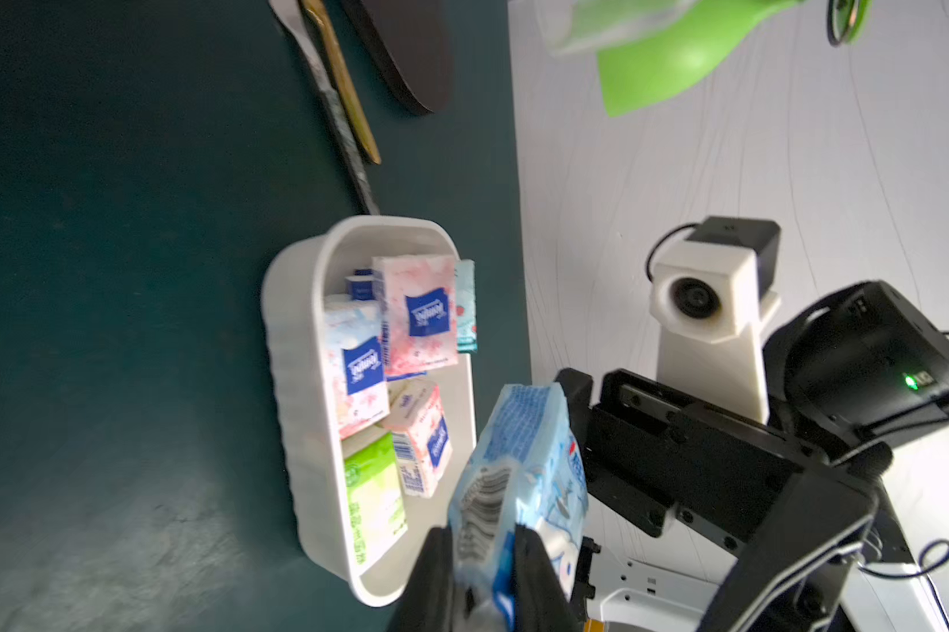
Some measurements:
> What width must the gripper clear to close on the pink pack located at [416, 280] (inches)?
~1.9 inches
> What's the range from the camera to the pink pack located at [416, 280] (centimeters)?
~24.8 centimeters
